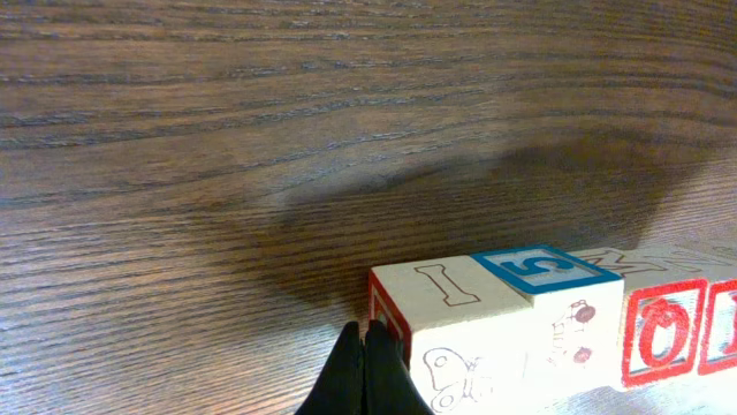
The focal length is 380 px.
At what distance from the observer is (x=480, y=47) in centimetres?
9.9

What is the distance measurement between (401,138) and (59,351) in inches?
3.47

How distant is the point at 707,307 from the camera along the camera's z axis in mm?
108

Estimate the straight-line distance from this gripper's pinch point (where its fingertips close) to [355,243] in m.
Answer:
0.025

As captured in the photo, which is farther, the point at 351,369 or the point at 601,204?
the point at 601,204

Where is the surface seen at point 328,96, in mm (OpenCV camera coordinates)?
(-9, -25, 85)

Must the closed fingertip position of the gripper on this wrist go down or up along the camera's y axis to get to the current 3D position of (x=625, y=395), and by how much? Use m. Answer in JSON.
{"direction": "down", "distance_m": 0.067}

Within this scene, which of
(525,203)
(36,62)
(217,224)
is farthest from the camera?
(525,203)

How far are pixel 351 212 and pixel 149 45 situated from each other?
55 millimetres

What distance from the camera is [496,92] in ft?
0.344

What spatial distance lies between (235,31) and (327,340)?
0.261ft

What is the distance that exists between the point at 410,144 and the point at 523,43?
0.145ft

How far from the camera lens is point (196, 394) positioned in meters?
0.092

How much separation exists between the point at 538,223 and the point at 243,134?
0.328 feet

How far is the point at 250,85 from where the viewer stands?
0.077 m

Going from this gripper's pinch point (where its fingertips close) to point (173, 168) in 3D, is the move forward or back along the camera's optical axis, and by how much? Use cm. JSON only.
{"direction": "back", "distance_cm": 2.0}

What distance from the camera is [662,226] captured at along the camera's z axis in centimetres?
16.4

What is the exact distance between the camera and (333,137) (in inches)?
3.47

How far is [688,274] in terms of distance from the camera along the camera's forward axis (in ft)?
0.353

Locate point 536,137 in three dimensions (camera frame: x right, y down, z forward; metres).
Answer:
(0.052, -0.022, 0.116)

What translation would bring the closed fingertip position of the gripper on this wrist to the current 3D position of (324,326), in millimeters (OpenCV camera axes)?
(-12, -1, 7)

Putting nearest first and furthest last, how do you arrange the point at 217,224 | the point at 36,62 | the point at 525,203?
the point at 36,62 → the point at 217,224 → the point at 525,203

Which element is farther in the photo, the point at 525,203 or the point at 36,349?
the point at 525,203

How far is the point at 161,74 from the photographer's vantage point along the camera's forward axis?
0.230ft

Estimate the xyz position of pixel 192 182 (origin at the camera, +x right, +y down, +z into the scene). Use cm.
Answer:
(-3.7, -0.5, 7.8)

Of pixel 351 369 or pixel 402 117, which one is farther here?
pixel 402 117

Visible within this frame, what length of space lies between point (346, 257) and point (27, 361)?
0.227ft
